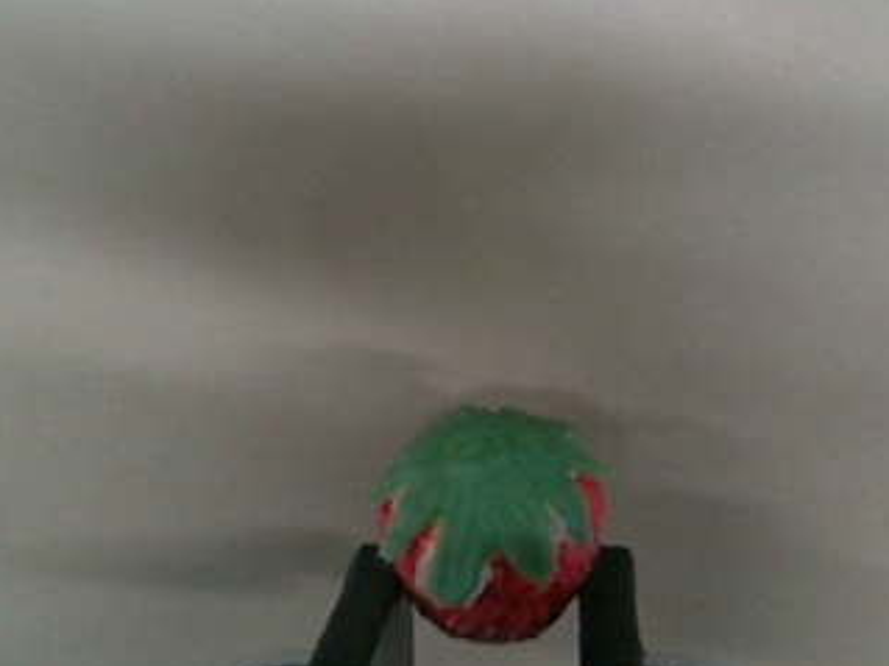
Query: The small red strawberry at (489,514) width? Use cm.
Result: 3.0
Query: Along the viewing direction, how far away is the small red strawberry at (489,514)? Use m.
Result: 0.144
